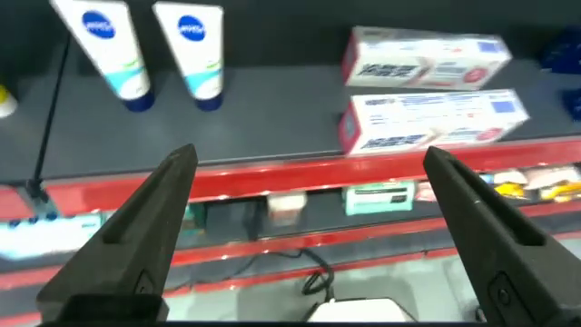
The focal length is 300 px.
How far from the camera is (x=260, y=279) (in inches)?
39.68

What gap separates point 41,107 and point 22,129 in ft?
0.099

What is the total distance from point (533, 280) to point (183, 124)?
0.326 meters

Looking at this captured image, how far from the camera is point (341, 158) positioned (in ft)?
1.116

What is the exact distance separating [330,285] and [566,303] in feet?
3.807

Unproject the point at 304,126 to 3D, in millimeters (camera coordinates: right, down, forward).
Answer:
(15, -49, 349)

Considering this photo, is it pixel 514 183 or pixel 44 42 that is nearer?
pixel 44 42

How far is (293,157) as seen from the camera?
1.080 ft

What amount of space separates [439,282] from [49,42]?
139.3 centimetres

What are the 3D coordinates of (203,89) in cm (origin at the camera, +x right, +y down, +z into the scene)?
(-9.3, -8.3, 31.1)

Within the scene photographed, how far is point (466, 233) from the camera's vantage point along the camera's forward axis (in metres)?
0.098

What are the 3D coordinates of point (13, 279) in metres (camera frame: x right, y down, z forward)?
(-0.568, 0.226, 0.599)

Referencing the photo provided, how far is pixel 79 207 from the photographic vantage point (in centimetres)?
30.6

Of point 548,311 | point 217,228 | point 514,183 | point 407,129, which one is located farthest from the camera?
point 514,183

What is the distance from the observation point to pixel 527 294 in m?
0.071

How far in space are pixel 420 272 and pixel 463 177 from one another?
1.277m

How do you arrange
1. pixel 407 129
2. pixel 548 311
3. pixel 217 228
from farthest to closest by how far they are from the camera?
pixel 217 228 > pixel 407 129 > pixel 548 311

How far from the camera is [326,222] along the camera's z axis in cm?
72.0

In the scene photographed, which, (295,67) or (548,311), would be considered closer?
(548,311)

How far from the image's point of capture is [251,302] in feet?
3.486

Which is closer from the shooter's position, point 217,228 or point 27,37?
point 27,37

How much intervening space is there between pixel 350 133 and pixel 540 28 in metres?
0.343

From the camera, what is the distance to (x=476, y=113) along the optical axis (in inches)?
12.24
